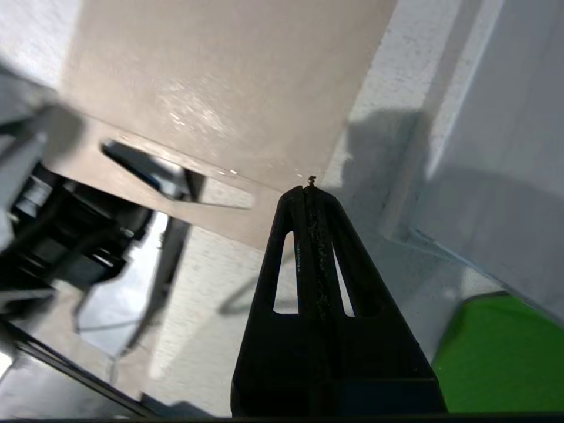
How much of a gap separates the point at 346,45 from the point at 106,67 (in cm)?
21.4

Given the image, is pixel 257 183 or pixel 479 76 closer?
pixel 479 76

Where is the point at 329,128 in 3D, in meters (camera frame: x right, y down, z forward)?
(0.043, -0.075, 0.347)

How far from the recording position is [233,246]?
370mm

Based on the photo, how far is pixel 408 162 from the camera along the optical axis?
1.130 feet

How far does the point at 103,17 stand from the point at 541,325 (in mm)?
507

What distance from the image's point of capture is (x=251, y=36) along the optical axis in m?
0.328

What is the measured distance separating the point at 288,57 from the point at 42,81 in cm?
22.4

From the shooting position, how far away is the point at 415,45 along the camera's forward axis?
0.335m

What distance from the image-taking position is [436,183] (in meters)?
0.312

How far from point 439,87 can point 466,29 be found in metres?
0.049

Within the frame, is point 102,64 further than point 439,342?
No

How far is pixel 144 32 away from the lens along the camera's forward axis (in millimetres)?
326

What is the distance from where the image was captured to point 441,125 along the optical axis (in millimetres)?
313

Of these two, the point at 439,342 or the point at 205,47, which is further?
the point at 439,342

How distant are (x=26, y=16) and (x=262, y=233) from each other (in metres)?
0.287

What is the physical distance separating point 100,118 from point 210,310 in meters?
0.211

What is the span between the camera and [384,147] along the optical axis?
35.1 centimetres

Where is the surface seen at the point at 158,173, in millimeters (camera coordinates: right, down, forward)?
(-117, -37, 357)

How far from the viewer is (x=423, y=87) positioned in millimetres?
343

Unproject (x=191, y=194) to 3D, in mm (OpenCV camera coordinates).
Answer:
(-87, -16, 361)
